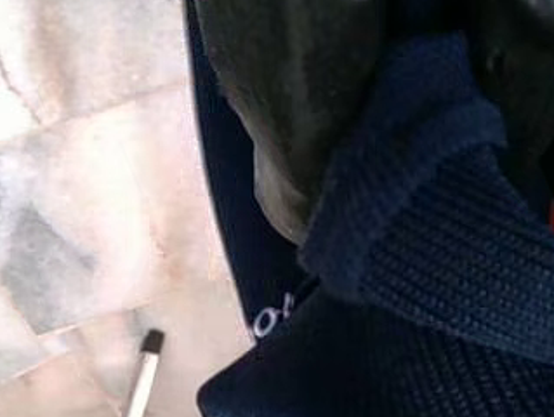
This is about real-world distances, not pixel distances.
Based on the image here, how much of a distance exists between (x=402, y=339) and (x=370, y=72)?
2.4cm

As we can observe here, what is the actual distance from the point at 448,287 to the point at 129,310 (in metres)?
0.915

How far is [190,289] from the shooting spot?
93.4 cm

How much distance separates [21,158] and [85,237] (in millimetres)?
118

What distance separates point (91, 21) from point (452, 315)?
76.9 cm

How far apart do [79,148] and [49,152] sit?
0.033 meters

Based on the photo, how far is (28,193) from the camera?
848mm

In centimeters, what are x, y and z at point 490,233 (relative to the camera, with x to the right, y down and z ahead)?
(1.7, 0.2, 5.5)

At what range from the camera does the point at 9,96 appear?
31.30 inches

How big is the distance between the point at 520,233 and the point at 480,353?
1.1 cm

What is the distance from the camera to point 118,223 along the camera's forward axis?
34.60 inches

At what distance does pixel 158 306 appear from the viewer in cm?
94.0

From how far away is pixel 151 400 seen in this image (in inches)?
40.00

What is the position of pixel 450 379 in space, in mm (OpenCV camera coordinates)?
(15, 15, 58)

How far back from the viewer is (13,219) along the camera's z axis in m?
0.860

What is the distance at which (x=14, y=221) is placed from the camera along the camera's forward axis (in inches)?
33.92

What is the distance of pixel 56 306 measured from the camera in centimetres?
92.1

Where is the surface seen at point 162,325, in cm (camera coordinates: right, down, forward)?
(-15.5, 16.1, 95.5)
